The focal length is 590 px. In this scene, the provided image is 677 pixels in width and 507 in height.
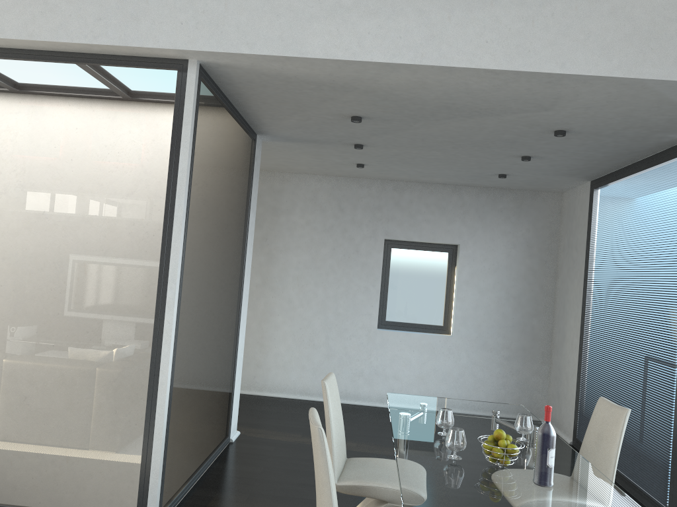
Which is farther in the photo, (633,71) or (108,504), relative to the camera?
(108,504)

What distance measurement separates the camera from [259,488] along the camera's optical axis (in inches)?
161

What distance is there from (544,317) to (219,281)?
13.9 ft

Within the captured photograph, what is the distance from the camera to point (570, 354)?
6.20 meters

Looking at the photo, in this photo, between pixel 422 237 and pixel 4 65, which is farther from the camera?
pixel 422 237

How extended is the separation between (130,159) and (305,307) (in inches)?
155

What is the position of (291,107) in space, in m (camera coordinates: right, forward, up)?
(-0.34, 4.21, 1.05)

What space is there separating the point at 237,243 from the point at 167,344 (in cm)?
157

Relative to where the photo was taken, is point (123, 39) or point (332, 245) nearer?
point (123, 39)

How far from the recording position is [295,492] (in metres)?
4.06

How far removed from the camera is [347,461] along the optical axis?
3371 mm

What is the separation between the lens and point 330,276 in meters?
7.04

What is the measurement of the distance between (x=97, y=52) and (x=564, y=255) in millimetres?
5280

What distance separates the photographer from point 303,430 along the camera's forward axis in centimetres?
566

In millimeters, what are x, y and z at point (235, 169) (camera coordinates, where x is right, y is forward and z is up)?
(-795, 4503, 642)

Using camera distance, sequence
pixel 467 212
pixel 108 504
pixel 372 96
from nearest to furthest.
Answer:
pixel 108 504 < pixel 372 96 < pixel 467 212

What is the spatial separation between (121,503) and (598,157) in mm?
4408

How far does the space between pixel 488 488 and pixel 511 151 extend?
3.35m

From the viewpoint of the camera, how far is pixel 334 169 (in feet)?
21.8

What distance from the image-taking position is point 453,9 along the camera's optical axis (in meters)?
3.16

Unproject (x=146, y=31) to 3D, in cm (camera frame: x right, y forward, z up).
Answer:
(-106, 324, 123)

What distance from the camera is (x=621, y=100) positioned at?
3457 millimetres

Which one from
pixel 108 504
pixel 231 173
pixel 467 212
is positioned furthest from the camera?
pixel 467 212
